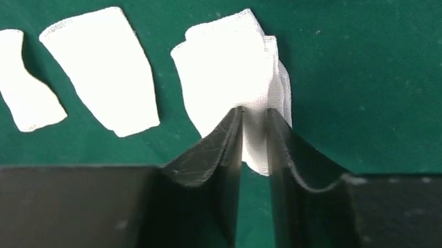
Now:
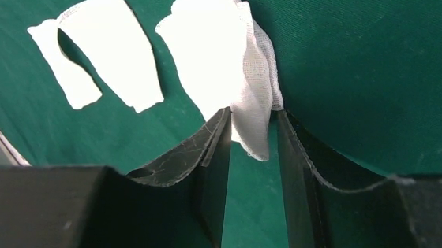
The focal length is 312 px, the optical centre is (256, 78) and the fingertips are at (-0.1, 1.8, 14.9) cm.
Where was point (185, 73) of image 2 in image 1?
[190, 97]
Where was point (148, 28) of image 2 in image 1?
[151, 51]
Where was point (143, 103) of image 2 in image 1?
[131, 127]
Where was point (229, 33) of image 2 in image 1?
[252, 64]
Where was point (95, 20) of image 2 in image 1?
[88, 38]
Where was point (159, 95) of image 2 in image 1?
[155, 119]
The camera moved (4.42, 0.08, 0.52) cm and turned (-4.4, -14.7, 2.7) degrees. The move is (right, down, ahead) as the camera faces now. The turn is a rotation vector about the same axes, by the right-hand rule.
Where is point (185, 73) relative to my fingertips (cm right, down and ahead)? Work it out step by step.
Match in image 1: (190, 97)
Lens distortion: small
Without the rotation = (190, 97) rotated by (4.4, 14.7, -2.7) degrees = (271, 74)
Parallax in x = 271 − 185 = 86 px
Pixels from centre = 271 − 256 = 15 px
Depth = (focal length × move right − pixels from centre × move ahead) ÷ parallax = (312 × 4.42 − 15 × 0.52) ÷ 86 = (1379.04 − 7.8) ÷ 86 = 1371.24 ÷ 86 = 15.9 cm
Right of the camera = (x − centre x) × depth ÷ focal length = (185 − 256) × 15.9 ÷ 312 = -3.6 cm
Down from the camera = (y − centre y) × depth ÷ focal length = (73 − 78) × 15.9 ÷ 312 = -0.3 cm
Offset = (right, down, depth) − fingertips = (-3.6, -0.3, 15.9) − (-0.1, 1.8, 14.9) = (-3.5, -2.1, 1.0) cm
Would the fingertips close on that exact spot? no
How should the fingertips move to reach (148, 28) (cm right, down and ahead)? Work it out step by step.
Match in image 1: (151, 51)
Lens distortion: small
Without the rotation = (151, 51) rotated by (4.4, 14.7, -2.7) degrees = (233, 31)
Parallax in x = 233 − 148 = 85 px
Pixels from centre = 233 − 256 = -23 px
Depth = (focal length × move right − pixels from centre × move ahead) ÷ parallax = (312 × 4.42 − (-23) × 0.52) ÷ 85 = (1379.04 − (-11.96)) ÷ 85 = 1391 ÷ 85 = 16.4 cm
Right of the camera = (x − centre x) × depth ÷ focal length = (148 − 256) × 16.4 ÷ 312 = -5.7 cm
Down from the camera = (y − centre y) × depth ÷ focal length = (28 − 78) × 16.4 ÷ 312 = -2.6 cm
Offset = (right, down, depth) − fingertips = (-5.7, -2.6, 16.4) − (-0.1, 1.8, 14.9) = (-5.6, -4.4, 1.5) cm
Would the fingertips close on that exact spot? no
